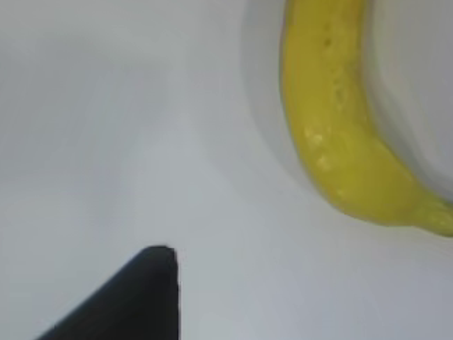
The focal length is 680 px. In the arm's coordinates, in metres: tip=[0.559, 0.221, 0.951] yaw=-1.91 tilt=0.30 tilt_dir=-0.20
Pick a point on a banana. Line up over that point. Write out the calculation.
Banana: pixel (354, 170)
Spot straight below the gripper: (345, 168)
Gap right in the image ~ 0.004 m
Gap up in the image ~ -0.002 m
Image right, in the arm's axes = (cos(yaw), sin(yaw)) = (cos(-1.91), sin(-1.91)) = (-0.333, -0.943)
Image up, in the arm's axes = (-sin(yaw), cos(yaw)) = (0.943, -0.333)
Move = gap right * image right + gap up * image up = 0.004 * (-0.333, -0.943) + (-0.002) * (0.943, -0.333) = (-0.003, -0.003) m
Goal = tip + move = (0.559, 0.221) + (-0.003, -0.003) = (0.556, 0.218) m
Distance to move = sqrt((-0.003)**2 + (-0.003)**2) = 0.004 m
Already lined up (within 0.02 m)? 0.004 < 0.02, so yes
